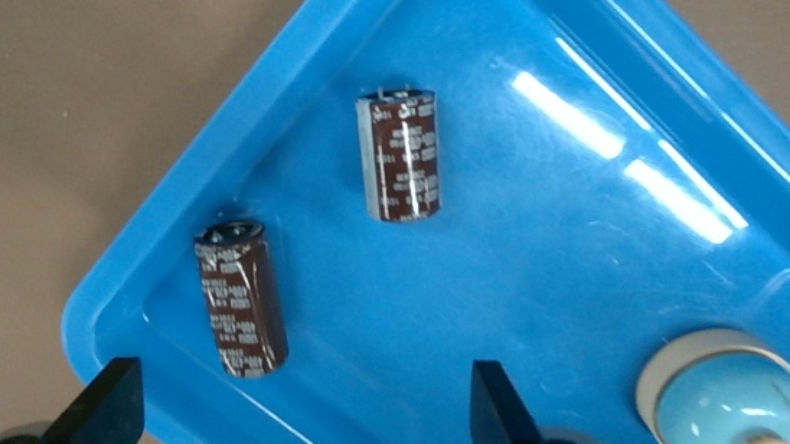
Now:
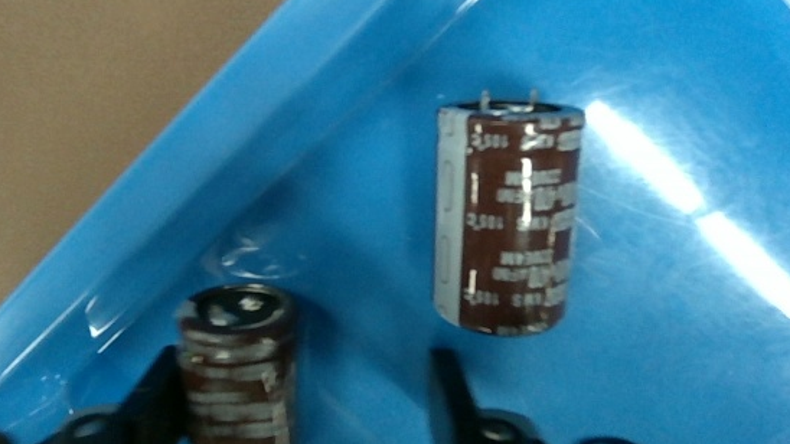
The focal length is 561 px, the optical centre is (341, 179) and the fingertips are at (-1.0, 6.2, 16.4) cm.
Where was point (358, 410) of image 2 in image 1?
[324, 285]
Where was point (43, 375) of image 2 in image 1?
[131, 294]
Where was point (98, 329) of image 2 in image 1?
[162, 260]
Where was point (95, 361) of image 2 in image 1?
[159, 283]
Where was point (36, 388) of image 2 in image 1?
[126, 304]
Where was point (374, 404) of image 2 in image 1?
[333, 279]
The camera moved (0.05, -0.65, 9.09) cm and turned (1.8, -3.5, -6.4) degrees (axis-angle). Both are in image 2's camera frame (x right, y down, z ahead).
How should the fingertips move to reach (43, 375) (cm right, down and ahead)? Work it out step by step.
Same point in image 1: (131, 294)
Lens distortion: small
Corrected for the turn = (131, 294) rotated by (-1.8, 3.5, 6.4) degrees = (156, 288)
Parallax in x = 156 - 43 = 113 px
Pixels from centre = 156 - 341 = -185 px
Depth = (focal length * move right - pixels from centre * move ahead) / parallax = (561 * 0.05 - (-185) * 9.09) / 113 = (28.05 - (-1681.65)) / 113 = 1709.7 / 113 = 15.1 cm
Right of the camera = (x - centre x) * depth / focal length = (43 - 341) * 15.1 / 561 = -8.0 cm
Down from the camera = (y - centre y) * depth / focal length = (375 - 179) * 15.1 / 561 = 5.3 cm
From the fingertips = (right, down, depth) - fingertips = (-8.0, 5.3, 15.1) - (-1.0, 6.2, 16.4) = (-7.0, -0.9, -1.3) cm
If I closed now, would that point be between the fingertips? no
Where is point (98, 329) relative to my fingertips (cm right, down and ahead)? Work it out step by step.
Same point in image 1: (162, 260)
Lens distortion: small
Corrected for the turn = (162, 260) rotated by (-1.8, 3.5, 6.4) degrees = (190, 258)
Parallax in x = 190 - 98 = 92 px
Pixels from centre = 190 - 341 = -151 px
Depth = (focal length * move right - pixels from centre * move ahead) / parallax = (561 * 0.05 - (-151) * 9.09) / 92 = (28.05 - (-1372.59)) / 92 = 1400.64 / 92 = 15.2 cm
Right of the camera = (x - centre x) * depth / focal length = (98 - 341) * 15.2 / 561 = -6.6 cm
Down from the camera = (y - centre y) * depth / focal length = (329 - 179) * 15.2 / 561 = 4.1 cm
From the fingertips = (right, down, depth) - fingertips = (-6.6, 4.1, 15.2) - (-1.0, 6.2, 16.4) = (-5.6, -2.1, -1.2) cm
If I closed now, would that point be between the fingertips? no
